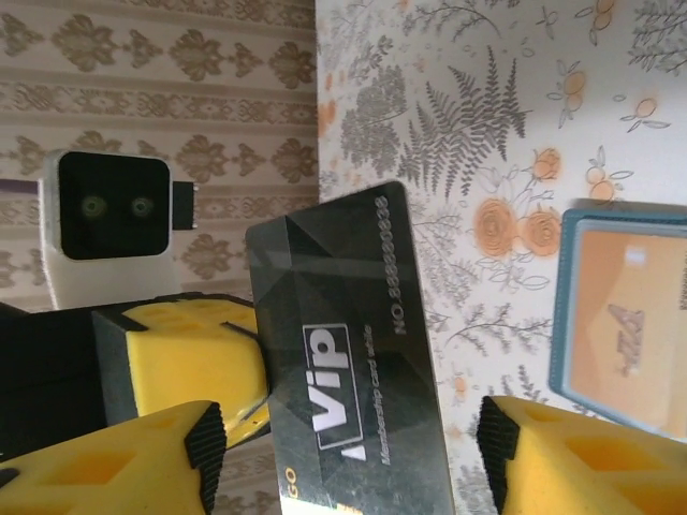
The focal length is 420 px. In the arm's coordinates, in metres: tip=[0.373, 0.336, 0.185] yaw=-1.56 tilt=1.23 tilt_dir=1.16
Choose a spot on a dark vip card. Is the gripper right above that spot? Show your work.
Dark vip card: pixel (344, 323)
Where the gripper would land: (352, 416)
Gap right in the picture ≈ -0.001 m
Gap up in the picture ≈ 0.021 m
Picture right, in the arm's axes = (cos(yaw), sin(yaw)) = (cos(-1.56), sin(-1.56)) = (0.011, -1.000)
Picture up, in the arm's axes = (-sin(yaw), cos(yaw)) = (1.000, 0.011)
Move = gap right × picture right + gap up × picture up = -0.001 × (0.011, -1.000) + 0.021 × (1.000, 0.011) = (0.021, 0.001) m
New position = tip + move = (0.373, 0.336) + (0.021, 0.001) = (0.394, 0.337) m
Distance to move = √(0.021² + 0.001²) = 0.021 m
Lined up (within 0.02 m)? 0.021 ≥ 0.02, so no
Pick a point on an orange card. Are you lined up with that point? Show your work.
Orange card: pixel (622, 333)
Where the gripper would land: (352, 416)
Gap right in the picture ≈ -0.048 m (as if seen from straight overhead; perspective puts the point's pixel right of the landing spot)
Gap up in the picture ≈ -0.006 m (as if seen from straight overhead; perspective puts the point's pixel above the landing spot)
Picture right, in the arm's axes = (cos(yaw), sin(yaw)) = (cos(-1.56), sin(-1.56)) = (0.011, -1.000)
Picture up, in the arm's axes = (-sin(yaw), cos(yaw)) = (1.000, 0.011)
Move = gap right × picture right + gap up × picture up = -0.048 × (0.011, -1.000) + (-0.006) × (1.000, 0.011) = (-0.007, 0.048) m
New position = tip + move = (0.373, 0.336) + (-0.007, 0.048) = (0.366, 0.384) m
Distance to move = √((-0.007)² + 0.048²) = 0.049 m
Lined up (within 0.02 m)? 0.049 ≥ 0.02, so no
